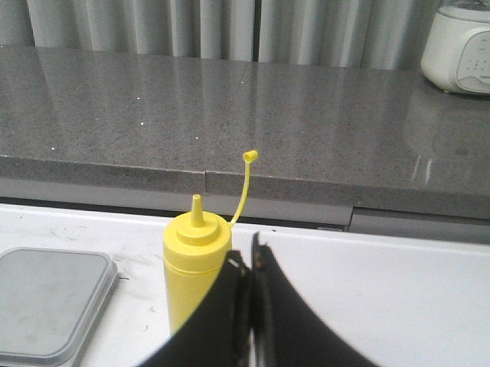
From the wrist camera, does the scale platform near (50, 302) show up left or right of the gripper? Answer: Left.
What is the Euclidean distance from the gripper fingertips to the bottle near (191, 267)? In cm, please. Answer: 20.9 cm.
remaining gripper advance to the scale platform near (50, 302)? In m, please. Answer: 0.239 m.
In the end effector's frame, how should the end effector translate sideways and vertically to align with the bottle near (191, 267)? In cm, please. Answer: Left 4.7 cm, down 11.3 cm.
